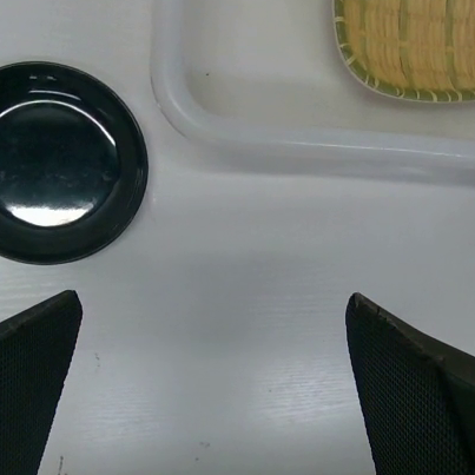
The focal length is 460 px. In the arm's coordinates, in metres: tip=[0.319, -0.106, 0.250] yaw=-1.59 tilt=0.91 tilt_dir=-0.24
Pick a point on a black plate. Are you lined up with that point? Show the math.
Black plate: at (41, 156)
Where the gripper would land if lowered vertically: (146, 266)
Error right in the image: about -0.081 m
Error up in the image: about 0.085 m
Image right, in the arm's axes = (cos(yaw), sin(yaw)) = (cos(-1.59), sin(-1.59)) = (-0.019, -1.000)
Image up, in the arm's axes = (-sin(yaw), cos(yaw)) = (1.000, -0.019)
Move = error right * image right + error up * image up = -0.081 * (-0.019, -1.000) + 0.085 * (1.000, -0.019) = (0.087, 0.079) m
New position = tip + move = (0.319, -0.106) + (0.087, 0.079) = (0.406, -0.027) m
Distance to move = sqrt(0.087^2 + 0.079^2) = 0.118 m
Lined up (within 0.02 m)? 0.118 >= 0.02, so no
